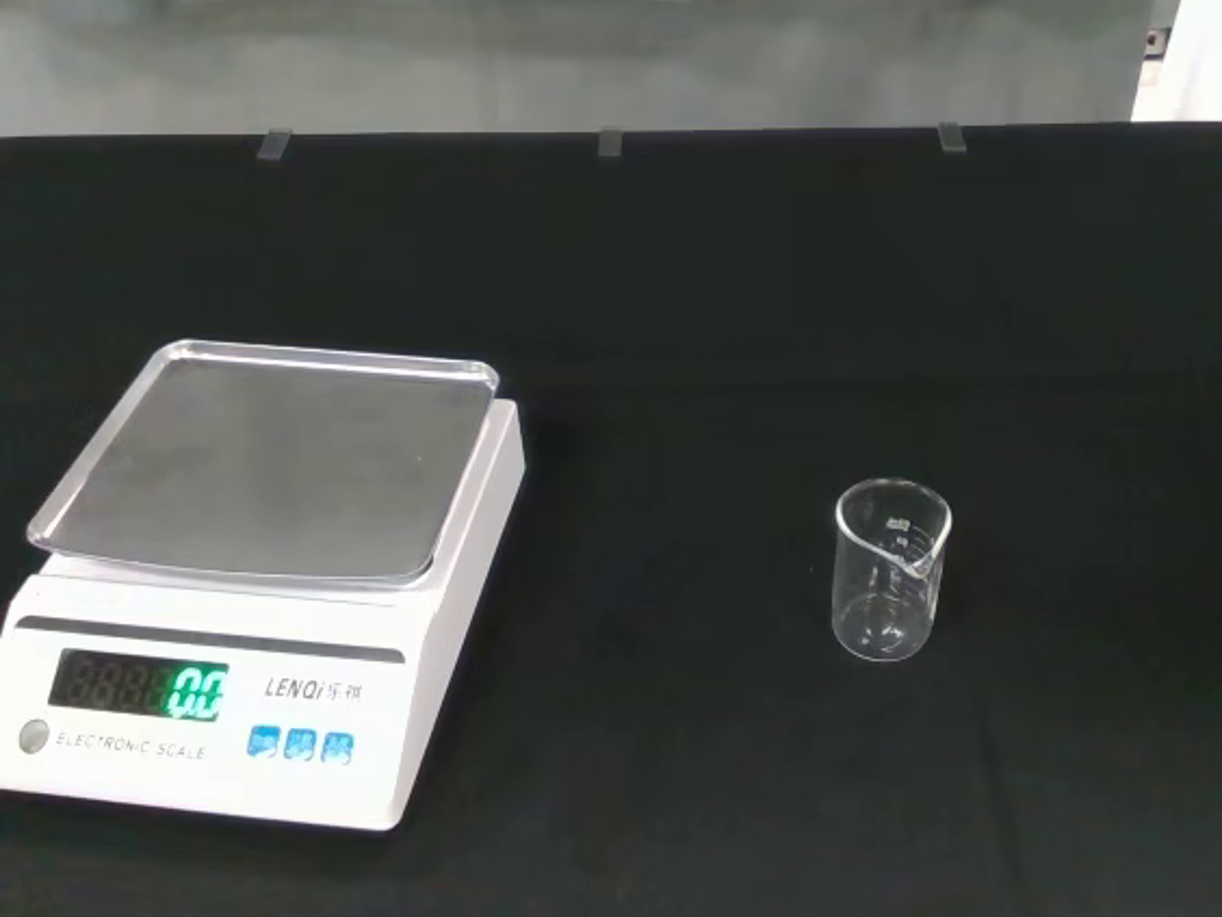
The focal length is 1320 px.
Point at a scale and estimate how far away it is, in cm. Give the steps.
Location: (271, 532)
Edges: (51, 556), (475, 602)
Span in the image = √((475 - 51)² + (602 - 556)²) = 426 px
Physical span ≈ 18.9 cm
Distance from the camera = focal length × physical span / span in the image = 1320 × 18.9 / 426 = 58.6 cm
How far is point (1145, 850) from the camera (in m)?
0.566
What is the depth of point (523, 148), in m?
1.028
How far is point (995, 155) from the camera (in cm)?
102.7
